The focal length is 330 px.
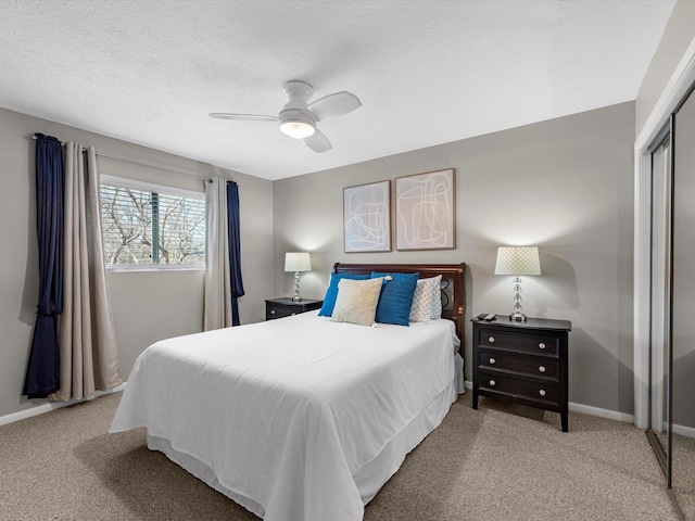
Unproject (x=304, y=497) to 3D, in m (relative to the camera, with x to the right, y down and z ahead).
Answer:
(-0.18, 0.99, 1.39)

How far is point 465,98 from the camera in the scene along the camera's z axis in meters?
2.56

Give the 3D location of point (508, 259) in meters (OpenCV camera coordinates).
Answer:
(1.34, 0.00, 2.77)

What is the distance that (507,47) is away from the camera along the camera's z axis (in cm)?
196

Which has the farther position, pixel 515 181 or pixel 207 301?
pixel 207 301

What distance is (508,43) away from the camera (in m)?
1.93

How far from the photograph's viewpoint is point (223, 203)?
422cm

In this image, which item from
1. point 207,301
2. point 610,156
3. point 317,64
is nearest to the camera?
point 317,64

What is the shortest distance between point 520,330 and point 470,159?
173cm

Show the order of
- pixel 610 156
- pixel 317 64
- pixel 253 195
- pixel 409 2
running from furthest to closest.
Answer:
pixel 253 195 → pixel 610 156 → pixel 317 64 → pixel 409 2

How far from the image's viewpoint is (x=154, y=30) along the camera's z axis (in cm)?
182

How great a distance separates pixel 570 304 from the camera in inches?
112

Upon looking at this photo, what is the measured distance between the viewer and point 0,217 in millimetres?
2684

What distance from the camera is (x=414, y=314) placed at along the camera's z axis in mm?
3111

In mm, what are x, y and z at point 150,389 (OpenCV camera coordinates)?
(-1282, 837, 2176)

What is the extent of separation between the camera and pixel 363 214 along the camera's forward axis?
13.5ft

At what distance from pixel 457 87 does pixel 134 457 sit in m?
3.36

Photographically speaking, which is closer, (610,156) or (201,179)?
(610,156)

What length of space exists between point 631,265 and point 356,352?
2276 mm

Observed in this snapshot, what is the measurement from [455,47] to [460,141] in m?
1.55

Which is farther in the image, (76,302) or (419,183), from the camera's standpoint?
(419,183)

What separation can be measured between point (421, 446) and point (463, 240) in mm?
1968

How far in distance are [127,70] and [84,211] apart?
153cm
